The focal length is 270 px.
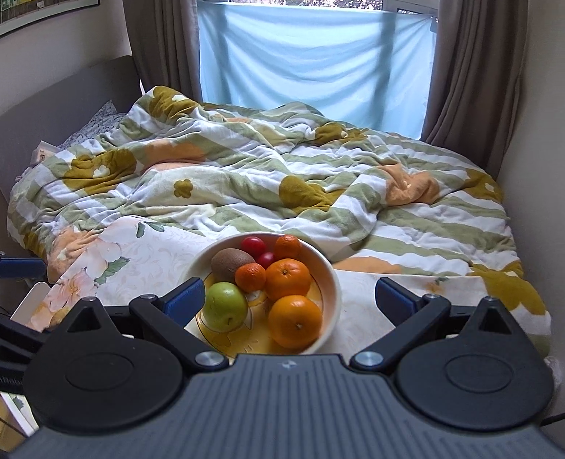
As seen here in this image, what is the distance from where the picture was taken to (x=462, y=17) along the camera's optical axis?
67.9 cm

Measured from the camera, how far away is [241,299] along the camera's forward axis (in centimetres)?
28.8

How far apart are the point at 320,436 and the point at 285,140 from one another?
3.456 feet

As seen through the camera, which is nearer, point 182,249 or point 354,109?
point 182,249

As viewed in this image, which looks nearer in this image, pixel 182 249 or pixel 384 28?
pixel 182 249

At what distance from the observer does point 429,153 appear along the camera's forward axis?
3.282 feet

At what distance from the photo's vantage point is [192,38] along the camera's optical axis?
112.5 centimetres

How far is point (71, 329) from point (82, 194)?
0.997 metres

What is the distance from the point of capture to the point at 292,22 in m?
1.103

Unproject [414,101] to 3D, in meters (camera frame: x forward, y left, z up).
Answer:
(1.196, -0.697, 0.670)

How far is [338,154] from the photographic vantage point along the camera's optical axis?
0.966m

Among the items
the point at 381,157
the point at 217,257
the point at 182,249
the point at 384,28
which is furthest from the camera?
the point at 384,28

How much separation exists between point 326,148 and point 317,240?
56.5cm

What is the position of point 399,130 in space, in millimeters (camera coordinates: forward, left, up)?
(1326, -646, 538)

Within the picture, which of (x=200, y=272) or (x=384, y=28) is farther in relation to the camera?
(x=384, y=28)

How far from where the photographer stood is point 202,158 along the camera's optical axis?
91.1cm

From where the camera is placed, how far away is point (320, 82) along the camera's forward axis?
4.216ft

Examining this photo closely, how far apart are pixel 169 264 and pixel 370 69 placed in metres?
1.319

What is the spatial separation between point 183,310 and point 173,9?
1.577 meters

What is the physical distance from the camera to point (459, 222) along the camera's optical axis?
69.1cm

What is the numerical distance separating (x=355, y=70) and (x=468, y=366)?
4.785 feet

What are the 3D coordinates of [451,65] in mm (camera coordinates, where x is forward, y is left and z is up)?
(880, -764, 730)

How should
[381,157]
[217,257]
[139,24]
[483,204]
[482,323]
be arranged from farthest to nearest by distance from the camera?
1. [139,24]
2. [381,157]
3. [483,204]
4. [217,257]
5. [482,323]
